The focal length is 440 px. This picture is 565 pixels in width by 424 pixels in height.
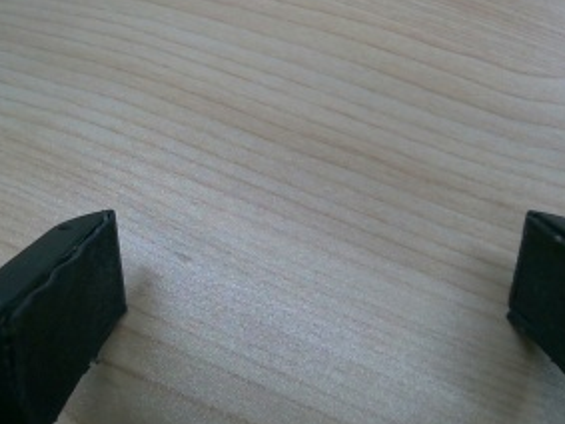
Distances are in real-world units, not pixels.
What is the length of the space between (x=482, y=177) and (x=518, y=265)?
0.038 metres

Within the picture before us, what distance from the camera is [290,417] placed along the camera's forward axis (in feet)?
0.305

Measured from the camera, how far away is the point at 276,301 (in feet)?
0.339

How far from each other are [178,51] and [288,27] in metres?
0.036

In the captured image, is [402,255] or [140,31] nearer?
[402,255]

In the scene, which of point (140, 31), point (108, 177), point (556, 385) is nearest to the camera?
point (556, 385)

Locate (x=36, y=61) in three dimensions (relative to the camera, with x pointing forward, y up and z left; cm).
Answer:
(13.5, 4.8, 7.8)

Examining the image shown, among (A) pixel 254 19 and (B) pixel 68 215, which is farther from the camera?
(A) pixel 254 19

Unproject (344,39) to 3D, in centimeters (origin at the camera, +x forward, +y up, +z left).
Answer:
(13.8, 5.6, -2.0)

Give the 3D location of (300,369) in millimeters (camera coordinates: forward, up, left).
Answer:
(97, -35, -4)

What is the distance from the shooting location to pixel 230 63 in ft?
0.441

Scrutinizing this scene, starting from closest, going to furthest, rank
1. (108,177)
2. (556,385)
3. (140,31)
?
(556,385) < (108,177) < (140,31)

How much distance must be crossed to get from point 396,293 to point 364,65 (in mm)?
71

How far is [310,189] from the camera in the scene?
0.116 m

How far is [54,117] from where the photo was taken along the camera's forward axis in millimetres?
126

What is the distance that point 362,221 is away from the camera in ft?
0.367

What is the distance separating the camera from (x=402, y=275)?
0.348 ft

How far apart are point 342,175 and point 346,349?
0.148 feet

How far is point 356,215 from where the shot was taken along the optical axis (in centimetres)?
11.3

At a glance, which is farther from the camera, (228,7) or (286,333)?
(228,7)

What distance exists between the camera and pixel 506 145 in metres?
0.122

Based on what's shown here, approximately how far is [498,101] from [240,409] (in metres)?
0.110
